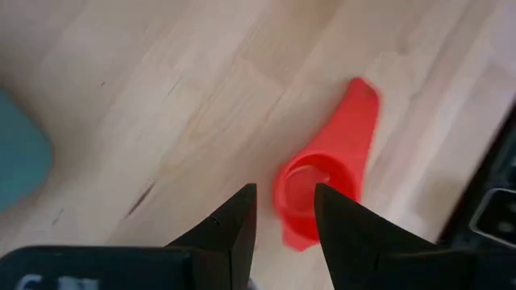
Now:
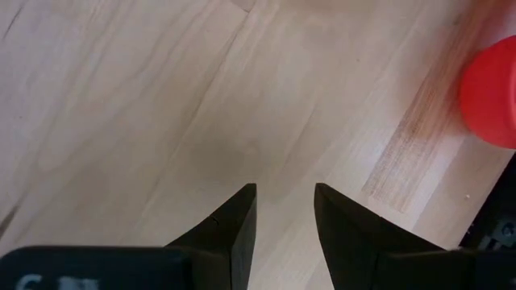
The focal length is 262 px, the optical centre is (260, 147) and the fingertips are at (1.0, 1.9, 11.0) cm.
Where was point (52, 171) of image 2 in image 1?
[173, 168]
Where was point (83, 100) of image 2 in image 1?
[193, 132]
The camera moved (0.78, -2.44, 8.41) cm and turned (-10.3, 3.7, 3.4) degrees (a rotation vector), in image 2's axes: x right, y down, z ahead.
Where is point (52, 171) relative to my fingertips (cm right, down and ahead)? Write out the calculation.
In image 1: (173, 168)
Lens distortion: small
With the camera's turn undone = (173, 168) rotated by (10.3, -3.7, -3.4) degrees = (154, 126)
Disparity in x = 154 - 52 = 102 px
Pixels from centre = 154 - 260 = -106 px
Depth = (focal length * move right - pixels from centre * move ahead) / disparity = (262 * 0.78 - (-106) * 8.41) / 102 = (204.36 - (-891.46)) / 102 = 1095.82 / 102 = 10.7 cm
Right of the camera = (x - centre x) * depth / focal length = (52 - 260) * 10.7 / 262 = -8.5 cm
Down from the camera = (y - centre y) * depth / focal length = (171 - 147) * 10.7 / 262 = 1.0 cm
Offset = (right, down, depth) - fingertips = (-8.5, 1.0, 10.7) - (1.0, 1.9, 11.0) = (-9.5, -0.9, -0.3) cm
Between the fingers? no
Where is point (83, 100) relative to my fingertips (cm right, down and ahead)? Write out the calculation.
In image 1: (193, 132)
Lens distortion: small
With the camera's turn undone = (193, 132) rotated by (10.3, -3.7, -3.4) degrees = (170, 88)
Disparity in x = 170 - 83 = 87 px
Pixels from centre = 170 - 260 = -90 px
Depth = (focal length * move right - pixels from centre * move ahead) / disparity = (262 * 0.78 - (-90) * 8.41) / 87 = (204.36 - (-756.9)) / 87 = 961.26 / 87 = 11.0 cm
Right of the camera = (x - centre x) * depth / focal length = (83 - 260) * 11.0 / 262 = -7.4 cm
Down from the camera = (y - centre y) * depth / focal length = (100 - 147) * 11.0 / 262 = -2.0 cm
Offset = (right, down, depth) - fingertips = (-7.4, -2.0, 11.0) - (1.0, 1.9, 11.0) = (-8.4, -3.9, 0.0) cm
Between the fingers? no
